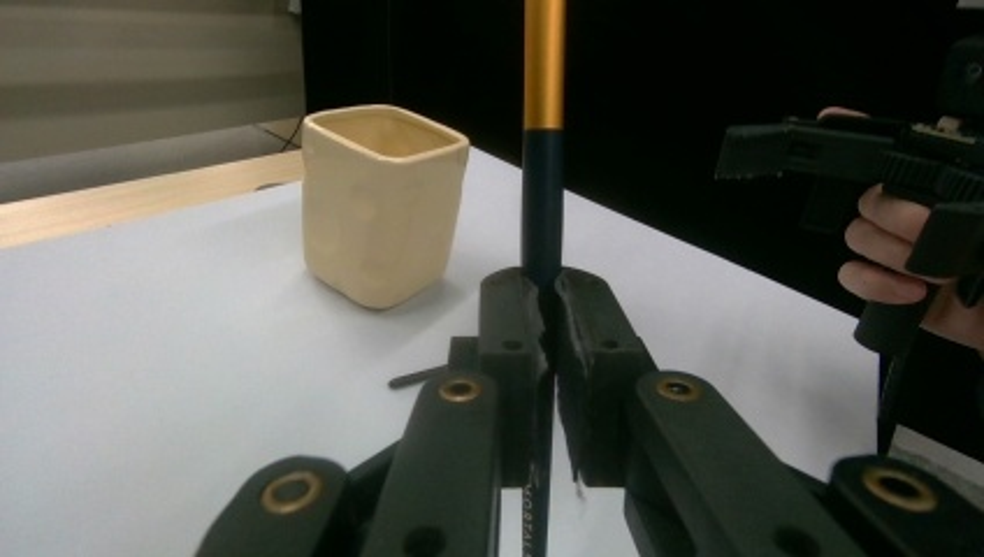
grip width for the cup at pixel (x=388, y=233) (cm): 10
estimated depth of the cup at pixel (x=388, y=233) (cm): 30
